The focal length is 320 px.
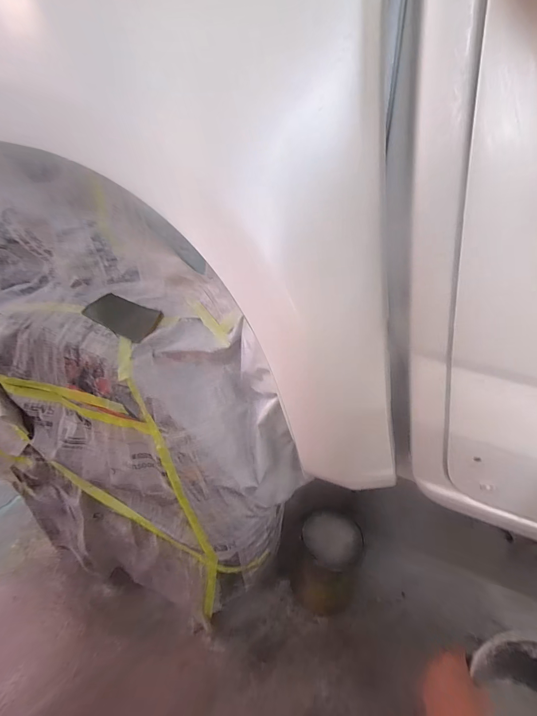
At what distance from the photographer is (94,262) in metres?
0.59

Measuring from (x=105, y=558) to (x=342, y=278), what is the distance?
37.68 inches

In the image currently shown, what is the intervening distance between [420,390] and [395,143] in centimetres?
29.8

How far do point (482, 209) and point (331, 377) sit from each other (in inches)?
9.39

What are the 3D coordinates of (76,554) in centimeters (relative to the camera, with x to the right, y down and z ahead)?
(-54.2, 55.7, 91.7)

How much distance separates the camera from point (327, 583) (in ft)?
2.51

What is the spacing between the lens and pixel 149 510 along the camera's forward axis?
0.69 m

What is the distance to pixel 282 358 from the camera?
1.352 ft

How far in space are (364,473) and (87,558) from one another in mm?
853

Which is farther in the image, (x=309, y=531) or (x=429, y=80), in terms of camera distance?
(x=309, y=531)

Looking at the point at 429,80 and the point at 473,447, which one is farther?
the point at 473,447

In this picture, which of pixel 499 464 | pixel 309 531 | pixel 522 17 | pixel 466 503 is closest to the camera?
pixel 522 17

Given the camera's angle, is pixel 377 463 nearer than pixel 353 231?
No

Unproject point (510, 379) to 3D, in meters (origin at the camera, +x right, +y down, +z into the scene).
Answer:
(0.282, 0.025, 0.377)

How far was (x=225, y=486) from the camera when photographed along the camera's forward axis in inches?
20.90

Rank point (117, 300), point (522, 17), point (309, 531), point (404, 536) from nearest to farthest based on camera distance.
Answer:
point (522, 17)
point (117, 300)
point (309, 531)
point (404, 536)

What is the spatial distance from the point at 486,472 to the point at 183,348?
47.0cm

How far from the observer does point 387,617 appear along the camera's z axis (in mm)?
832

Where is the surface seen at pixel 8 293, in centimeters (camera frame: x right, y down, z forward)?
(-57.8, -14.2, 72.1)

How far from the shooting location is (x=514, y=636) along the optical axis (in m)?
0.57

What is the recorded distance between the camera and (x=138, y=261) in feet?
1.86

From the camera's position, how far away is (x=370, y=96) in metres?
0.30

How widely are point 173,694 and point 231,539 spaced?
436 millimetres
